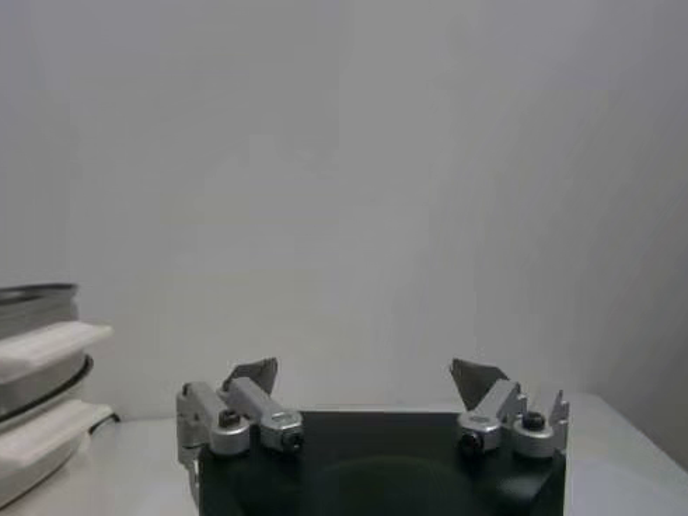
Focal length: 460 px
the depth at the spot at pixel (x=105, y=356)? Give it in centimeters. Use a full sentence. Measured from the camera, the spot at pixel (x=105, y=356) is 65.5 centimetres away.
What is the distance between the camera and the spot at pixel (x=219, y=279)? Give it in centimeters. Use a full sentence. The spot at pixel (x=219, y=279) sits 62.9 centimetres from the camera.
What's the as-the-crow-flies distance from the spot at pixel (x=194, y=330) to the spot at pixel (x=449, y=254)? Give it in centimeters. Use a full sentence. The Euclidean distance from the spot at pixel (x=194, y=330) to the spot at pixel (x=449, y=254) measures 36.4 centimetres.
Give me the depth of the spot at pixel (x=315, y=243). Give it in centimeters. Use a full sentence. The distance from the camera to the spot at pixel (x=315, y=243) is 61.1 centimetres.
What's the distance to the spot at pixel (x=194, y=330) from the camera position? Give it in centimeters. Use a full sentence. The spot at pixel (x=194, y=330) sits 63.9 centimetres from the camera.
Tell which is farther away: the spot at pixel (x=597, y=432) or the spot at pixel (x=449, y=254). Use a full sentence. As for the spot at pixel (x=597, y=432) and the spot at pixel (x=449, y=254), the farther away is the spot at pixel (x=449, y=254).
